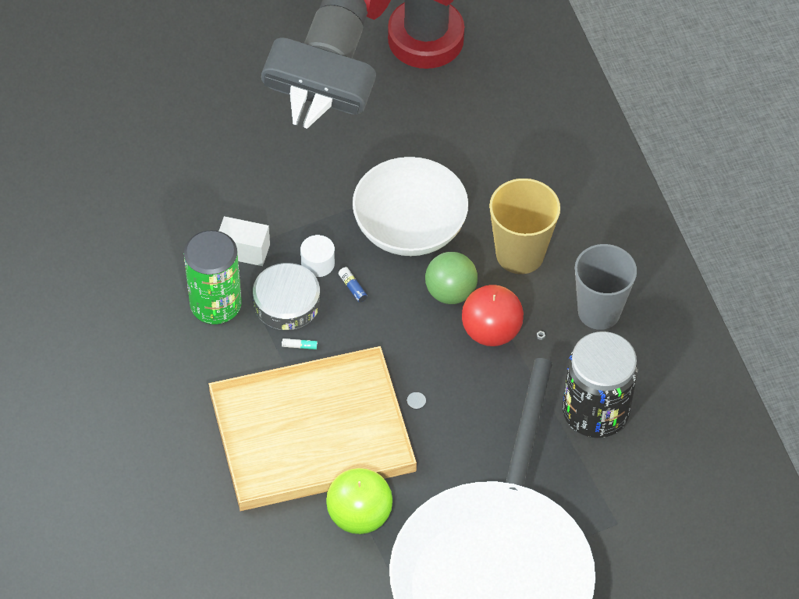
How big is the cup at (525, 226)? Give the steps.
Real span ≈ 12.4 cm
Opposite edges: (525, 178), (525, 273)
Span in pixels = 273 - 178 = 95 px
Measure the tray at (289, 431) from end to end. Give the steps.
Real span ≈ 22.2 cm
Opposite edges: (224, 447), (399, 407)
Span in pixels = √((399 - 224)² + (447 - 407)²) = 180 px
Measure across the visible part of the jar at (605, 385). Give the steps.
Real span ≈ 8.1 cm
Opposite edges: (566, 379), (633, 390)
Span in pixels = √((633 - 566)² + (390 - 379)²) = 68 px
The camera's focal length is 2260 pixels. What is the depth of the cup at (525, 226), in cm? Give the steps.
Depth = focal length · real span / span in pixels = 2260 · 12.4 / 95 = 295.0 cm
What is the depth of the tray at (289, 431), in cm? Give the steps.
Depth = focal length · real span / span in pixels = 2260 · 22.2 / 180 = 278.7 cm
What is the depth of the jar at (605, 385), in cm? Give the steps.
Depth = focal length · real span / span in pixels = 2260 · 8.1 / 68 = 269.2 cm
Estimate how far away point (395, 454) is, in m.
2.773
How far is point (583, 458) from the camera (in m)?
2.778
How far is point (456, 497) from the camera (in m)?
2.705
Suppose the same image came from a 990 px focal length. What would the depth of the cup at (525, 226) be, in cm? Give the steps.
Depth = focal length · real span / span in pixels = 990 · 12.4 / 95 = 129.2 cm
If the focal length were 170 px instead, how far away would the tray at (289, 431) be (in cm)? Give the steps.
Depth = focal length · real span / span in pixels = 170 · 22.2 / 180 = 21.0 cm
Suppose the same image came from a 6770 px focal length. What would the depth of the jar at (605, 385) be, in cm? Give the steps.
Depth = focal length · real span / span in pixels = 6770 · 8.1 / 68 = 806.4 cm
